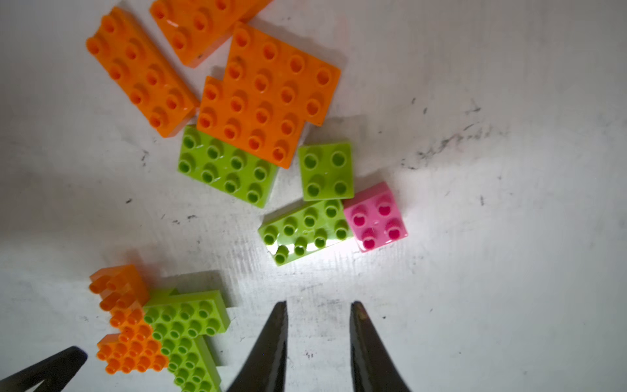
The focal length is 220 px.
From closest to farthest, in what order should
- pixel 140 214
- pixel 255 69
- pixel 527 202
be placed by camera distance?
pixel 255 69
pixel 527 202
pixel 140 214

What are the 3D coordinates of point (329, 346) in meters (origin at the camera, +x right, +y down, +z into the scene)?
(0.014, 0.130, 0.199)

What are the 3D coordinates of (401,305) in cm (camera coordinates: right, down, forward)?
(7.2, 8.7, 18.3)

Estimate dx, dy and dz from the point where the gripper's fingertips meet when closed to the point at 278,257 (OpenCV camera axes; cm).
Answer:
(-2.7, -0.7, 6.8)

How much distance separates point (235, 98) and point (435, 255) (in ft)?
0.573

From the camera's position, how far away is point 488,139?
0.474 feet

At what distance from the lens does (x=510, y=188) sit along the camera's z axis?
0.152 meters

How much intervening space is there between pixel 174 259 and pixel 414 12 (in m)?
0.241

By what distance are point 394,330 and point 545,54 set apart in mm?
208

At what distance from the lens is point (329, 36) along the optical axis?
135mm

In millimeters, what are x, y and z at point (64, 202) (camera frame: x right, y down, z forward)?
(-203, 7, 177)

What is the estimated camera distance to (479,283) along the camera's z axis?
0.565ft

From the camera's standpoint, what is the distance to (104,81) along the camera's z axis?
0.491ft

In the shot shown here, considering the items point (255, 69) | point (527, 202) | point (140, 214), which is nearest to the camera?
point (255, 69)

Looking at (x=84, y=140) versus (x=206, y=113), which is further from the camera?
(x=84, y=140)

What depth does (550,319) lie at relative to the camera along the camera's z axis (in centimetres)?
17.7

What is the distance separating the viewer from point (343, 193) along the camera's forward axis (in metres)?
0.133

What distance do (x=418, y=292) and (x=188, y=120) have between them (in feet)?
0.688

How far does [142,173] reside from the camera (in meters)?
0.166

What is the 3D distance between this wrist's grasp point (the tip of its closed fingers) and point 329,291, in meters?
0.093

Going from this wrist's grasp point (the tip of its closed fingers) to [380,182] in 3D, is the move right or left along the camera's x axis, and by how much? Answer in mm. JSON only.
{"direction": "right", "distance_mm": 46}

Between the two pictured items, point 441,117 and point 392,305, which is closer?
point 441,117

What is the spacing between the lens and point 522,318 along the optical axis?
0.583 feet

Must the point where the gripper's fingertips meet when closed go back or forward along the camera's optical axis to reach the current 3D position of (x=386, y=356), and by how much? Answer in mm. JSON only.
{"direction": "back", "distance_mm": 26}

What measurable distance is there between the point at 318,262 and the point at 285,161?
0.270 feet

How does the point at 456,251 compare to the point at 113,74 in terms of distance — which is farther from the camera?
the point at 456,251

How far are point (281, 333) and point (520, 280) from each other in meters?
0.192
